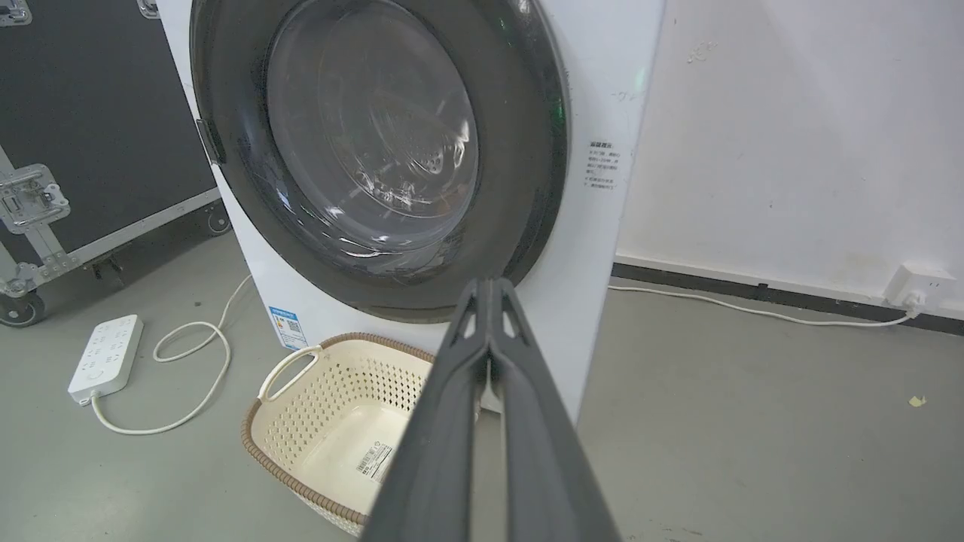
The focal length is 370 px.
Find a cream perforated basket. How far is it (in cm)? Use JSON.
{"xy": [322, 427], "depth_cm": 63.2}
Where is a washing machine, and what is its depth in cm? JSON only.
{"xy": [419, 123], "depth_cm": 44.7}
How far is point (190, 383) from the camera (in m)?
0.74
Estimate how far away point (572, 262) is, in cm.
43.5
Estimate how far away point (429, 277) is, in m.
0.48
